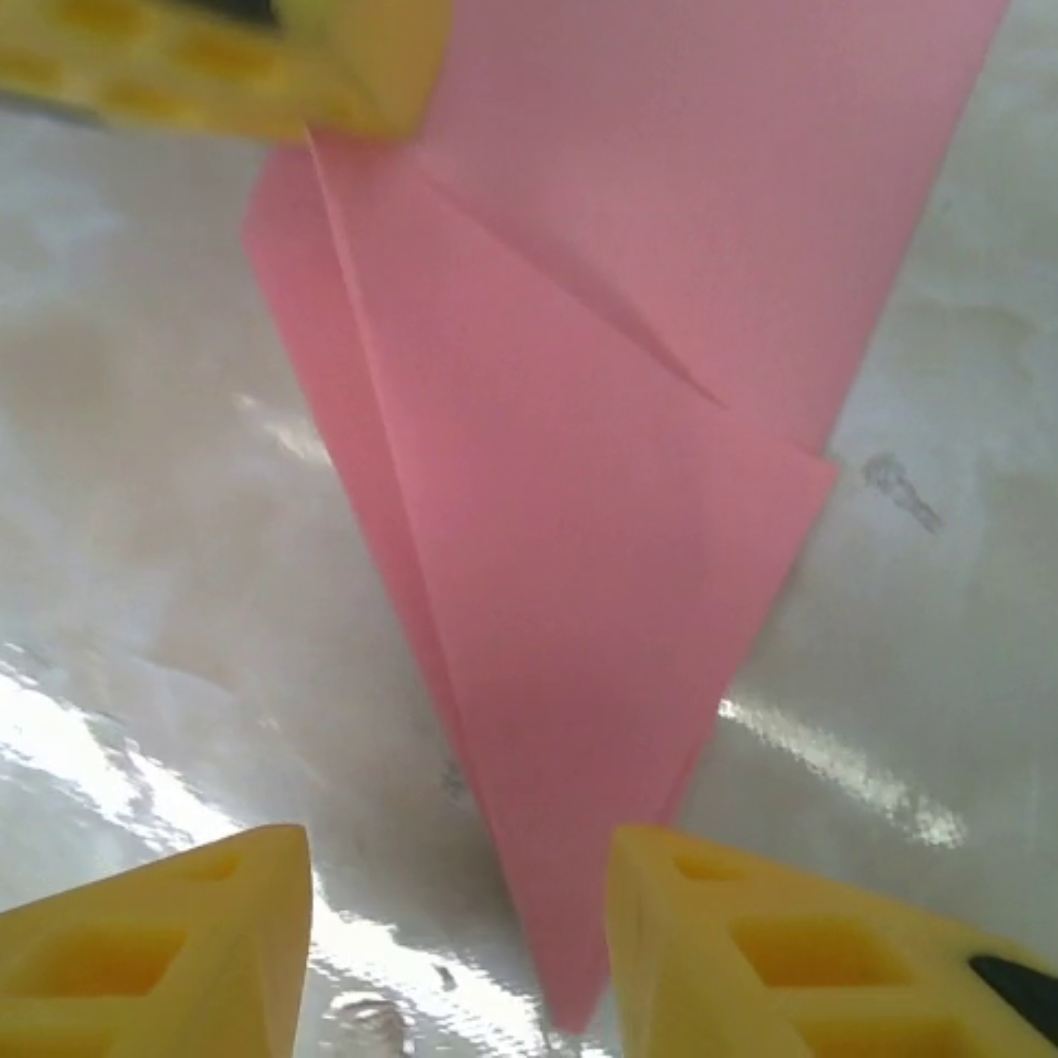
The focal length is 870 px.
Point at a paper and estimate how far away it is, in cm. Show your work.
Position in the image: (602, 523)
Edge pixels: (397, 603), (790, 447)
Apparent size = √((790 - 397)² + (603 - 447)²) = 423 px
True size ≈ 6.3 cm
Depth = focal length × true size / apparent size = 870 × 6.3 / 423 = 13.0 cm
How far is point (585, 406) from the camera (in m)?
0.13
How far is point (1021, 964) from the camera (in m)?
0.06
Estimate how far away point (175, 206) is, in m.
0.14
